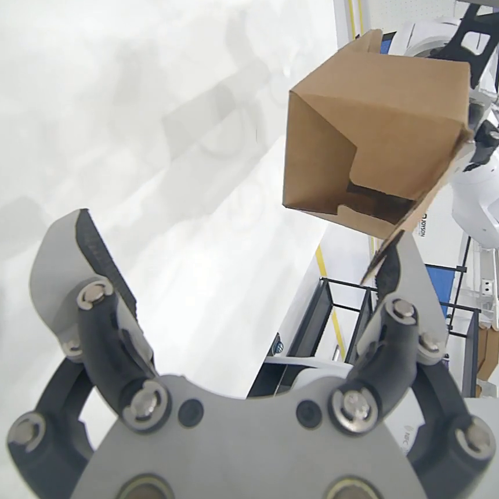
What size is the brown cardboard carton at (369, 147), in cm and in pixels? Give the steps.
Physical span ≈ 10.2 cm
Endpoints: (343, 224), (400, 56)
Span in pixels = √((400 − 343)² + (224 − 56)²) = 177 px
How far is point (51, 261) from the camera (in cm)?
7.8
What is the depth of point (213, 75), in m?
0.255
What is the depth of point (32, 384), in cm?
15.1
